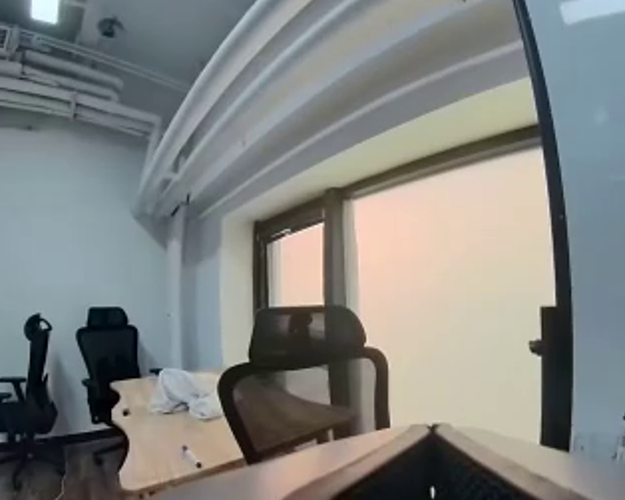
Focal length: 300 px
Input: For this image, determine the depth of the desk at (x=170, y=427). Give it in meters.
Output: 0.991 m
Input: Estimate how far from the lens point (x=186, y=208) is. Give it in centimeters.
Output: 267.0 cm
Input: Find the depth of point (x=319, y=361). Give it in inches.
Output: 34.6 in
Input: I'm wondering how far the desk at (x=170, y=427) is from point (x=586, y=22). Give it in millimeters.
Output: 1497 mm
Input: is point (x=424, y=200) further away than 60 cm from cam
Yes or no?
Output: yes
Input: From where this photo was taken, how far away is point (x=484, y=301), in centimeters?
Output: 99.9 cm
